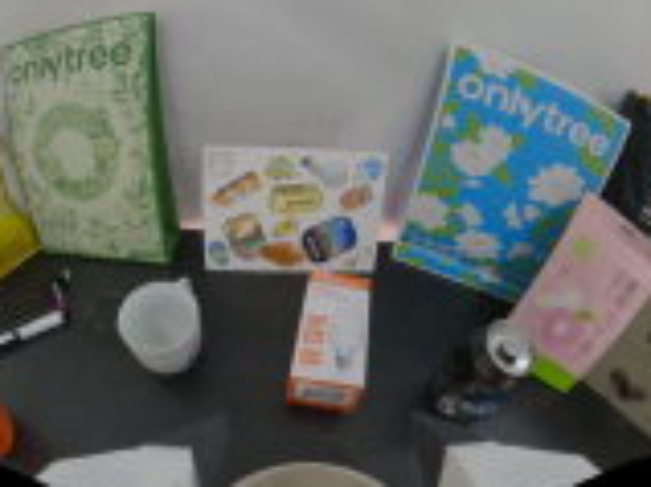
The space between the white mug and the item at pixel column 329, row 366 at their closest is 80 mm.
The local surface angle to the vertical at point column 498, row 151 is 2 deg.
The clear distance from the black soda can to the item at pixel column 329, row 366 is 64 mm.
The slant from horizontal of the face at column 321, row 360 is 3 deg.
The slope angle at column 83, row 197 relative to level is 84 deg.
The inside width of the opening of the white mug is 69 mm.
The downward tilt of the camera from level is 42 deg.
